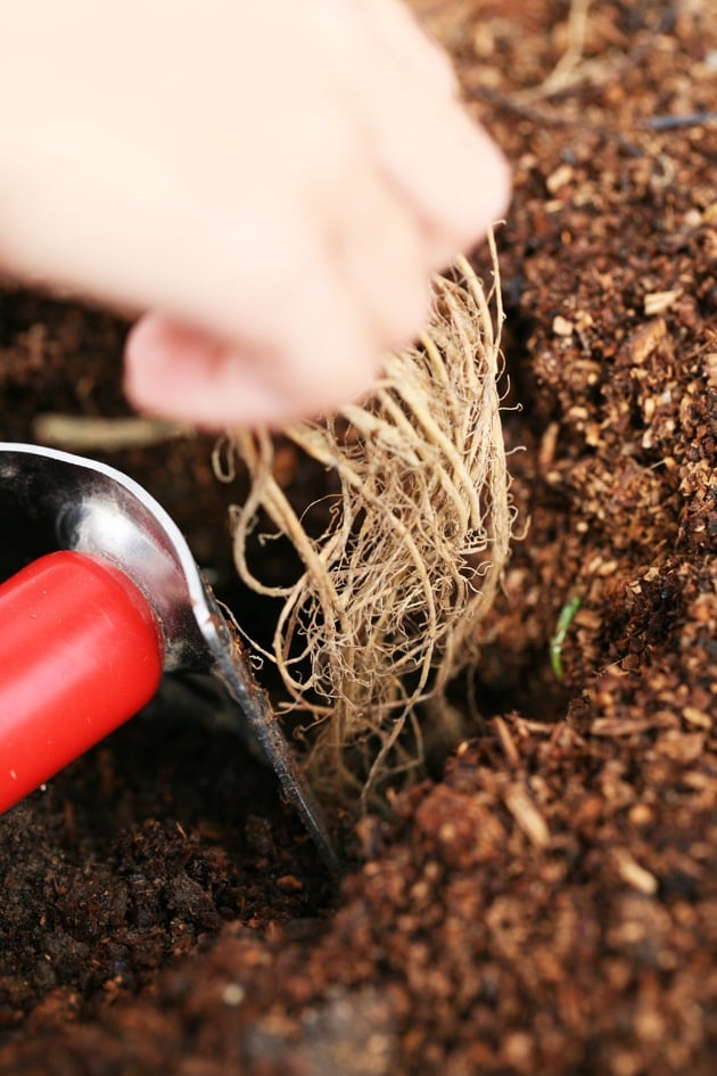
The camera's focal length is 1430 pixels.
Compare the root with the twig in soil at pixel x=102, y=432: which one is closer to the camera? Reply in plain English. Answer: Pretty sure it's the root.
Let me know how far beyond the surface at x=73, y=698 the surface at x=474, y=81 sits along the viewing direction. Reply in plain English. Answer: by 4.2 inches
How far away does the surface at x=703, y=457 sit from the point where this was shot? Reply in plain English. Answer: Looks like 11.5 inches.
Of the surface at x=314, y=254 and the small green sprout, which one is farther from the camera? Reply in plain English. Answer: The small green sprout is further.
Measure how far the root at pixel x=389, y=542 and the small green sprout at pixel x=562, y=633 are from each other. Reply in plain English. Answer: About 2.0 inches apart.
